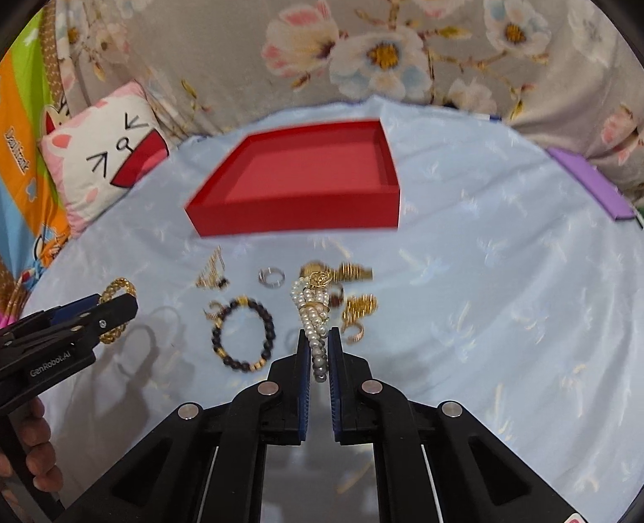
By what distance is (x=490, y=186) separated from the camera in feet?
0.987

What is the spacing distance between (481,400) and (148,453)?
187 millimetres

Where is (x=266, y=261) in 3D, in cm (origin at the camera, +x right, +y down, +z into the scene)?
(-5.6, 0.0, 25.7)

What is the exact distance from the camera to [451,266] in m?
0.220

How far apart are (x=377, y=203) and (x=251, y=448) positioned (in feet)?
0.751

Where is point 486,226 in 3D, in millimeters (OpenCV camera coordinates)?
(187, -42, 250)

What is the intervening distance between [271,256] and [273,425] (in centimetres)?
20.9

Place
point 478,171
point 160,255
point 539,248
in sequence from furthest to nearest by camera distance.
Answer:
point 478,171, point 160,255, point 539,248

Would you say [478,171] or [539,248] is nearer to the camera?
[539,248]

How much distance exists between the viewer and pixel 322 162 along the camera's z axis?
0.391 meters

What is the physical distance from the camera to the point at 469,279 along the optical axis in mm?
206

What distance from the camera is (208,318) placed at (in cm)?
21.6

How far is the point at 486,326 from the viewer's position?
0.559 ft

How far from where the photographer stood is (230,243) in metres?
0.287

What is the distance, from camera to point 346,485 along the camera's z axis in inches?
4.43

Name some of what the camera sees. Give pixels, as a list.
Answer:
- pearl bracelet (314, 315)

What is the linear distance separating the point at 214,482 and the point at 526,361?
0.213 m

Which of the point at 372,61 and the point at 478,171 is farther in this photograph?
the point at 372,61
